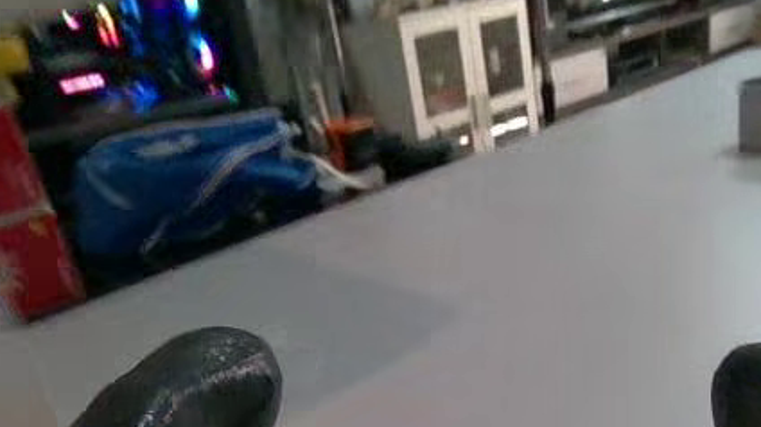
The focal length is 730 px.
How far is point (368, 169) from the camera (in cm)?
104.9
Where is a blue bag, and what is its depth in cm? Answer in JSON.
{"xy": [169, 183], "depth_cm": 86.6}
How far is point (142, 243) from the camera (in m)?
0.883
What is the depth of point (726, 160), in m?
0.860
